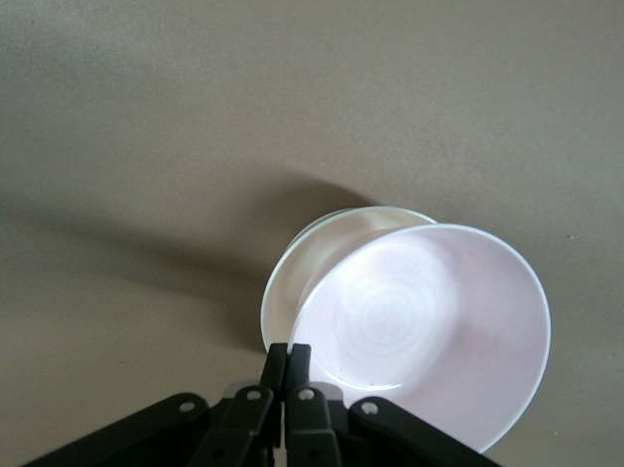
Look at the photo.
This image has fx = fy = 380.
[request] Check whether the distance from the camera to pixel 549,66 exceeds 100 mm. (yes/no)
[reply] yes
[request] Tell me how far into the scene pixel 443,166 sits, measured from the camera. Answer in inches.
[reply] About 9.1 in from the camera.
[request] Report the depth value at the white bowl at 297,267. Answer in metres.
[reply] Approximately 0.225 m.
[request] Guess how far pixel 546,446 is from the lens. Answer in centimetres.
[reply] Around 31.0 cm.
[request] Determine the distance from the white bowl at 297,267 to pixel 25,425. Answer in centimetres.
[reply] Around 19.6 cm.
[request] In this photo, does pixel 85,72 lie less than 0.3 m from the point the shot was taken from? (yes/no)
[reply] yes
